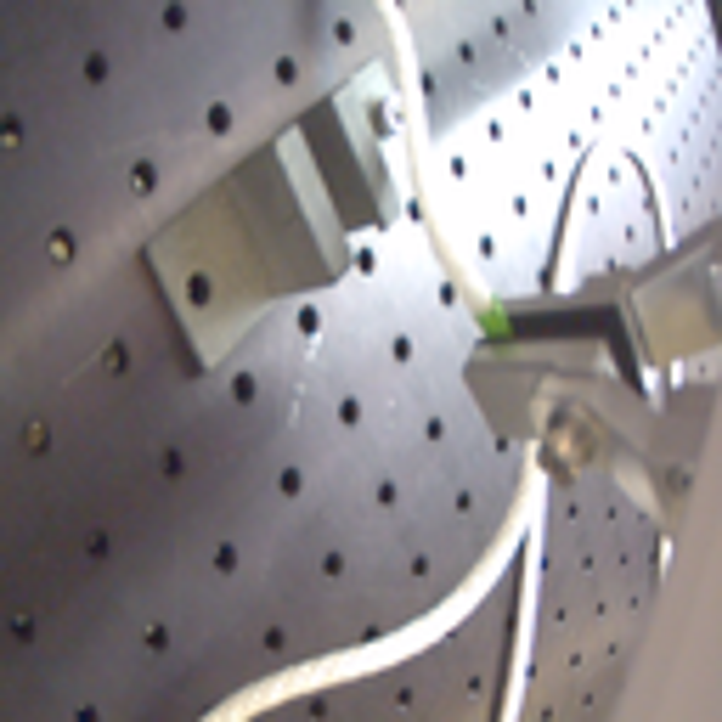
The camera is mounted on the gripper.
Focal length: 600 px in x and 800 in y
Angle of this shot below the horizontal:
54°
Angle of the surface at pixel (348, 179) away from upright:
9°
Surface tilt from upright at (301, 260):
3°
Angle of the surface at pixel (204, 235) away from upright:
89°
